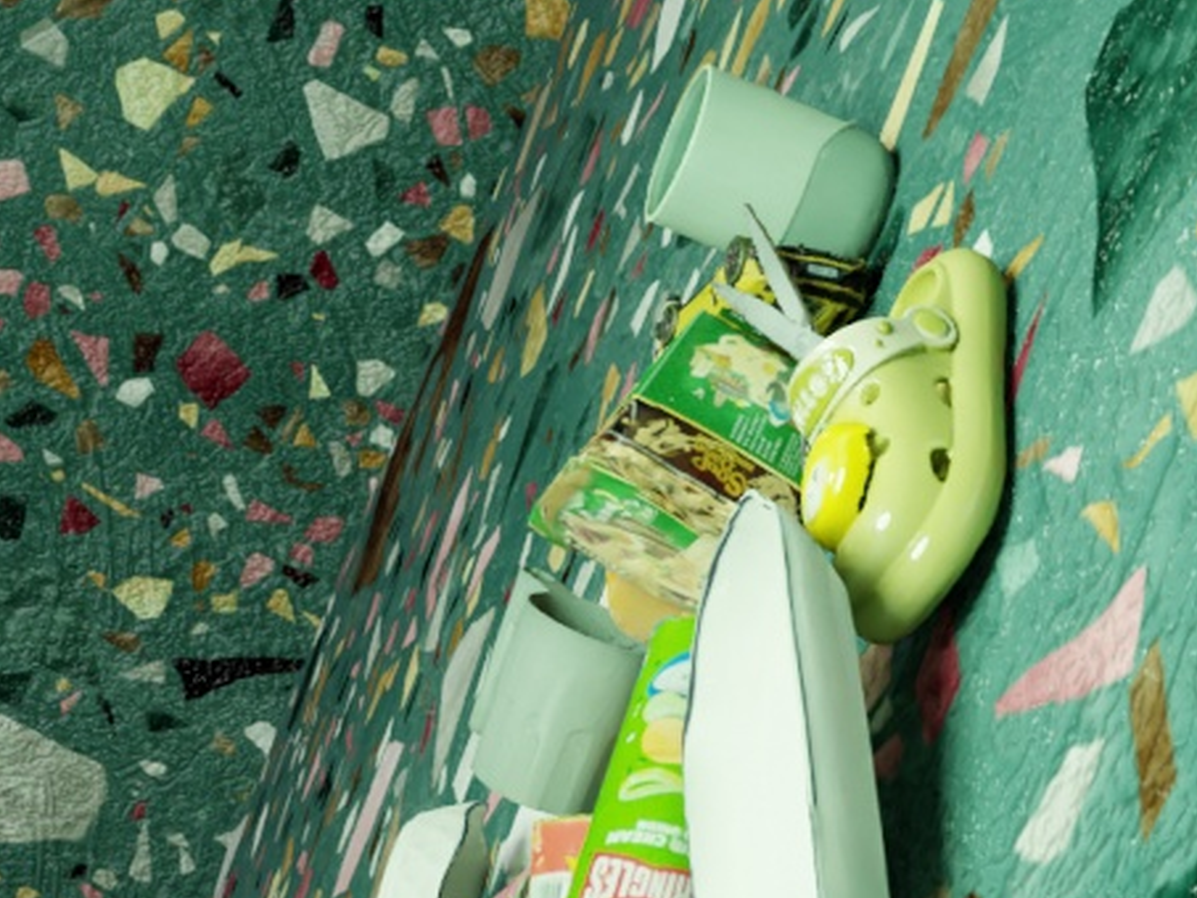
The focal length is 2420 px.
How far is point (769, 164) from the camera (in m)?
1.183
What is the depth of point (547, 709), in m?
1.445
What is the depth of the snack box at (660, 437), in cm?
118.1
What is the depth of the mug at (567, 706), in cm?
134.8
